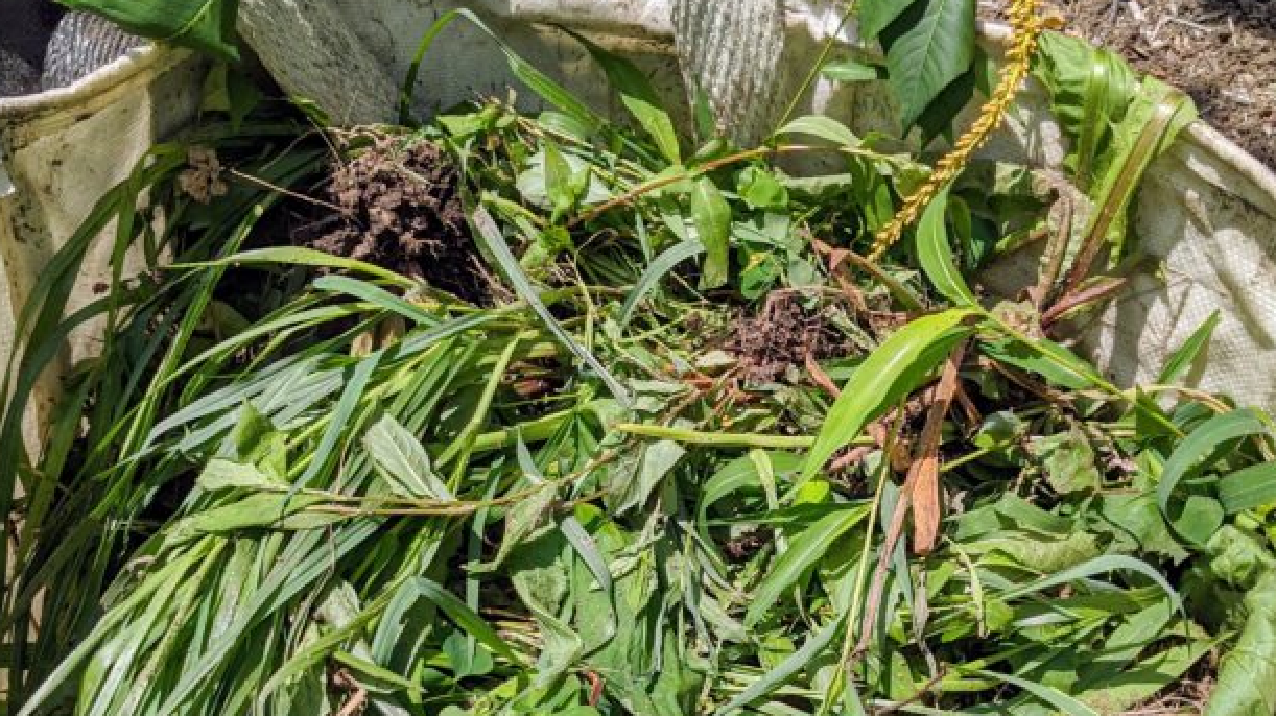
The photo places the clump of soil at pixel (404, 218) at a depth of 811 millimeters.
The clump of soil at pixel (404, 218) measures 49 millimeters across.
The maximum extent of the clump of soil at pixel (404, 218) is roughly 72 millimeters.
